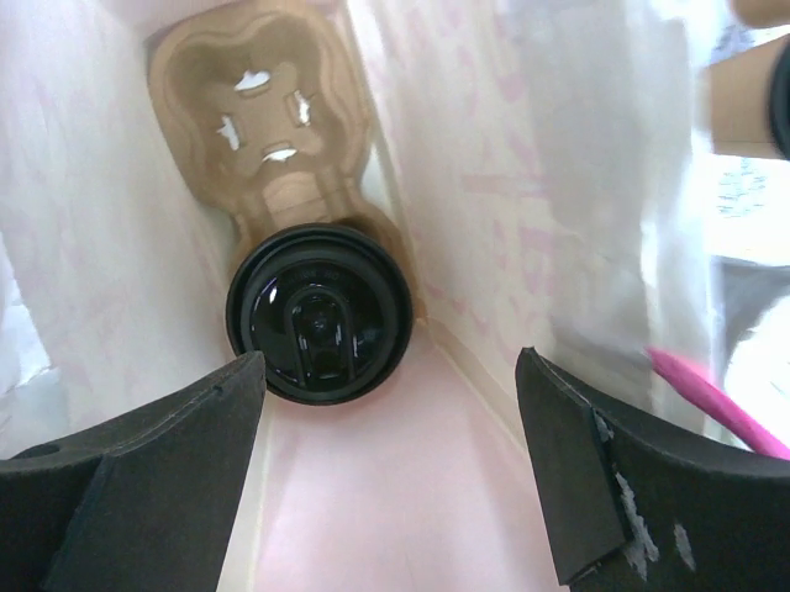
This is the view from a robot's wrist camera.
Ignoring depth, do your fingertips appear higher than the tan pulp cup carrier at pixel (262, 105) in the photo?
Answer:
No
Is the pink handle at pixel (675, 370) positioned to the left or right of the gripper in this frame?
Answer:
Right
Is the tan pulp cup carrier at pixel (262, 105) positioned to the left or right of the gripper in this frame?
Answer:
Left
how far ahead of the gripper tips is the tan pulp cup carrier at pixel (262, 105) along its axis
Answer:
7.3 inches
